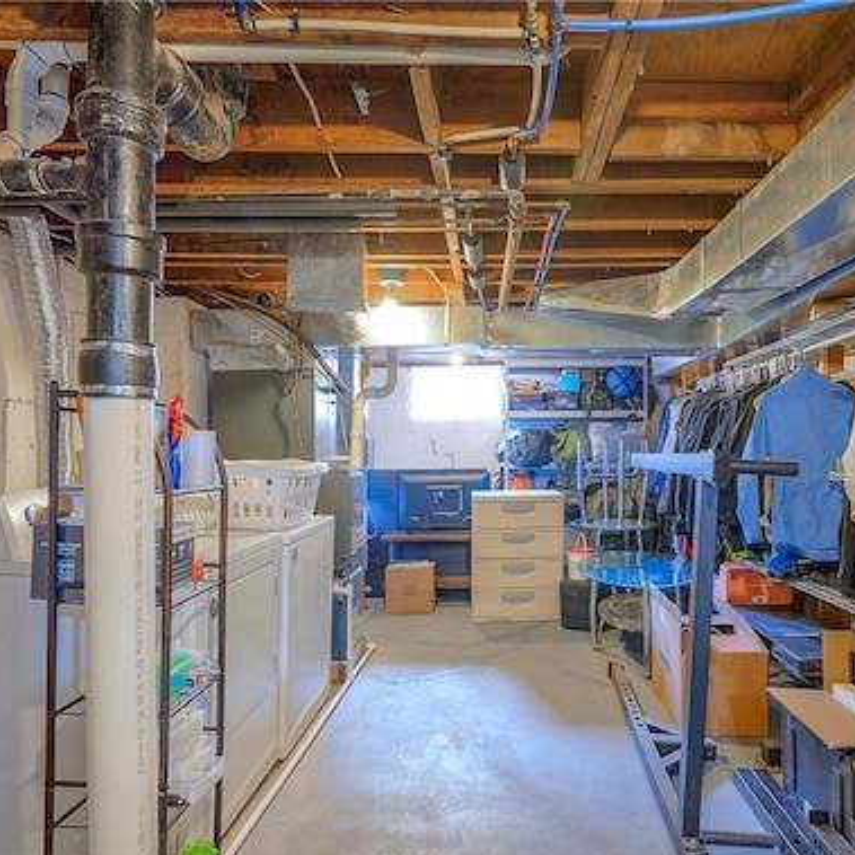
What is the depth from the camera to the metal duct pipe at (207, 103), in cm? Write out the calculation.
Edge pixels: (160, 45), (219, 160)
Physical span parallel to the image plane: about 32.3 cm
Span in pixels = sqrt((219 - 160)^2 + (160 - 45)^2) = 129 px
Focal length: about 660 px
Distance from the camera = focal length * physical span / span in pixels = 660 * 32.3 / 129 = 165.3 cm
